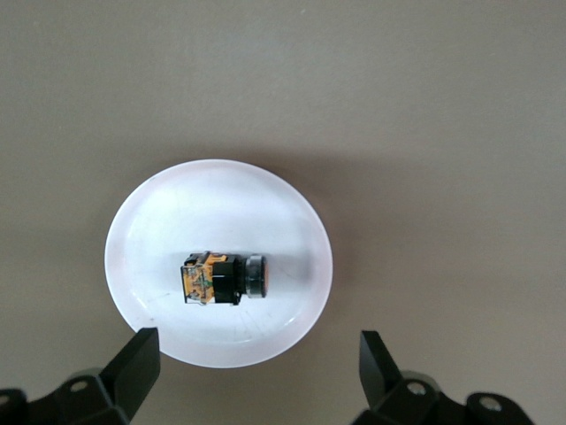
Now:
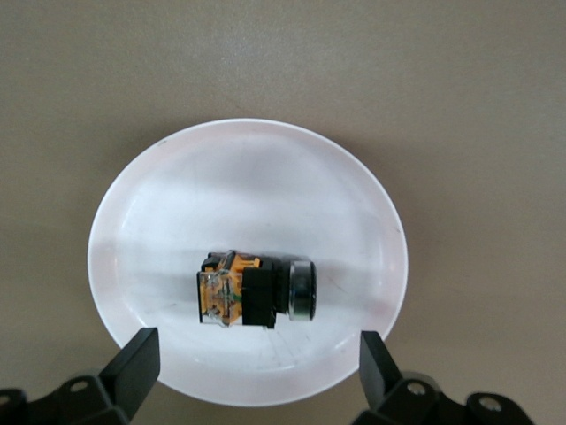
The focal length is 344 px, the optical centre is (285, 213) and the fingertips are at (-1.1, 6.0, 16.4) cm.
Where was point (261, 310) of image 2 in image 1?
[227, 291]
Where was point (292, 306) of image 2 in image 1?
[248, 287]
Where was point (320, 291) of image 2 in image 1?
[272, 277]
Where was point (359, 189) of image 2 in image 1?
[293, 202]
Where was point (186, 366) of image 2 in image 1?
[178, 340]
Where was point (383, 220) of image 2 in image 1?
[312, 223]
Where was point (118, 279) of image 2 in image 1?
[127, 276]
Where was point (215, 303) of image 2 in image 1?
[195, 288]
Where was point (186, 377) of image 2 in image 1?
[179, 349]
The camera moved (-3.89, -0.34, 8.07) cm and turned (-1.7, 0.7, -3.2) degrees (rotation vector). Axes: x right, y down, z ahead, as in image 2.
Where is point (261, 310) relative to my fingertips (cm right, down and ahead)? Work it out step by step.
In image 1: (227, 291)
Lens distortion: small
Corrected for the turn = (227, 291) rotated by (1.7, -0.7, 3.2) degrees = (219, 277)
Disparity in x = 219 - 261 = -42 px
Pixels from centre = 219 - 285 = -66 px
Depth = (focal length * move right - pixels from centre * move ahead) / disparity = (344 * (-3.89) - (-66) * 8.07) / (-42) = (-1338.16 - (-532.62)) / (-42) = -805.54 / (-42) = 19.2 cm
Right of the camera = (x - centre x) * depth / focal length = (261 - 285) * 19.2 / 344 = -1.3 cm
Down from the camera = (y - centre y) * depth / focal length = (310 - 213) * 19.2 / 344 = 5.4 cm
Offset = (right, down, depth) - fingertips = (-1.3, 5.4, 19.2) - (-1.1, 6.0, 16.4) = (-0.2, -0.6, 2.8) cm
Would the fingertips close on that exact spot? no
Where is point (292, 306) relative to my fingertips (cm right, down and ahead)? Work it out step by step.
In image 1: (248, 287)
Lens distortion: small
Corrected for the turn = (248, 287) rotated by (1.7, -0.7, 3.2) degrees = (240, 274)
Disparity in x = 240 - 292 = -52 px
Pixels from centre = 240 - 285 = -45 px
Depth = (focal length * move right - pixels from centre * move ahead) / disparity = (344 * (-3.89) - (-45) * 8.07) / (-52) = (-1338.16 - (-363.15)) / (-52) = -975.01 / (-52) = 18.8 cm
Right of the camera = (x - centre x) * depth / focal length = (292 - 285) * 18.8 / 344 = 0.4 cm
Down from the camera = (y - centre y) * depth / focal length = (306 - 213) * 18.8 / 344 = 5.1 cm
Offset = (right, down, depth) - fingertips = (0.4, 5.1, 18.8) - (-1.1, 6.0, 16.4) = (1.5, -0.9, 2.4) cm
Would the fingertips close on that exact spot? no
